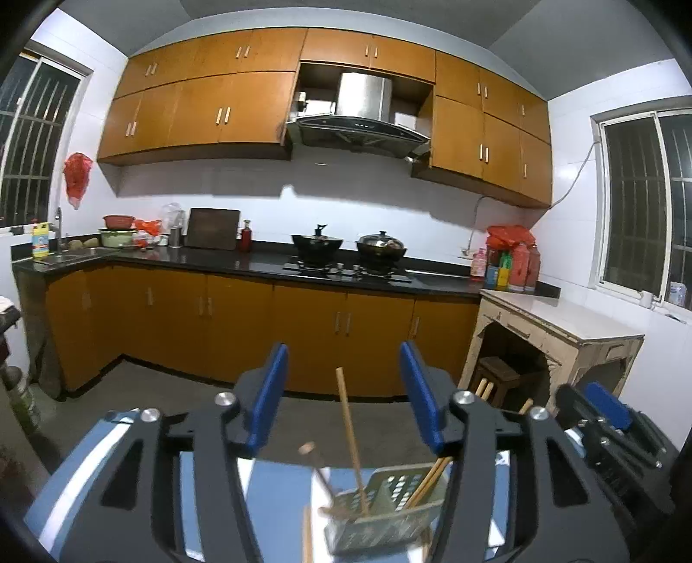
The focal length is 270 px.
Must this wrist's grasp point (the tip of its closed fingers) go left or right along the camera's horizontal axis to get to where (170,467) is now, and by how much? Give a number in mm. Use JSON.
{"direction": "left", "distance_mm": 59}

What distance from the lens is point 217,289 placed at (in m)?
1.291

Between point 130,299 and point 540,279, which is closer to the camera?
point 130,299

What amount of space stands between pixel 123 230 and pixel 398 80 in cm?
225.3

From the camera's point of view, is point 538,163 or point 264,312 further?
point 538,163

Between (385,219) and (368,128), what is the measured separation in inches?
27.34

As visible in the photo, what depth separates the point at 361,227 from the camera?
184.9 centimetres

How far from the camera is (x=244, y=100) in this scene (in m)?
1.271

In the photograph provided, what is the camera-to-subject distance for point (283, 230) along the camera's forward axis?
71.23 inches

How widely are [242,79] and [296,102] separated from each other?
40.9 centimetres

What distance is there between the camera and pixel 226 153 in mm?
1549

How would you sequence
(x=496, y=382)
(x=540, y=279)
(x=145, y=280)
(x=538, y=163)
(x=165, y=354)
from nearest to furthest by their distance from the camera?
(x=496, y=382) < (x=145, y=280) < (x=165, y=354) < (x=538, y=163) < (x=540, y=279)

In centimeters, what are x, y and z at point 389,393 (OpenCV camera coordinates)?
(27.1, 68.5, 151.9)

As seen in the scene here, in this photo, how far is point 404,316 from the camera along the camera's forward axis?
4.608 feet

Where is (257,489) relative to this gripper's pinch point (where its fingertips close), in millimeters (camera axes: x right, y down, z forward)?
(-136, 287, 172)

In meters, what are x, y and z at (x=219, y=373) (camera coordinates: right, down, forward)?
(-0.758, 0.545, 1.405)

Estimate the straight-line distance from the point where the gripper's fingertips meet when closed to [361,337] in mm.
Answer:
1311

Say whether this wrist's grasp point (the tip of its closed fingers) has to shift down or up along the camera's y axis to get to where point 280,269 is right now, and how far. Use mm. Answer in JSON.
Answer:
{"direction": "up", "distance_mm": 103}

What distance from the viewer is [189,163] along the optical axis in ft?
5.418

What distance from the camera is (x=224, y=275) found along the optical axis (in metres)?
1.282

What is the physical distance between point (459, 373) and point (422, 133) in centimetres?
162.4

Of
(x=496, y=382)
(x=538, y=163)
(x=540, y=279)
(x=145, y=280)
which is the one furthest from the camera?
(x=540, y=279)

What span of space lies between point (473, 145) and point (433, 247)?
0.820m

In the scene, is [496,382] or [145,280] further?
[145,280]

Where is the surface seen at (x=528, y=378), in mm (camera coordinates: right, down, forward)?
(965, 506, 1087)

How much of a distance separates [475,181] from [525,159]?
50.1 centimetres

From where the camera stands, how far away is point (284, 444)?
1078 millimetres
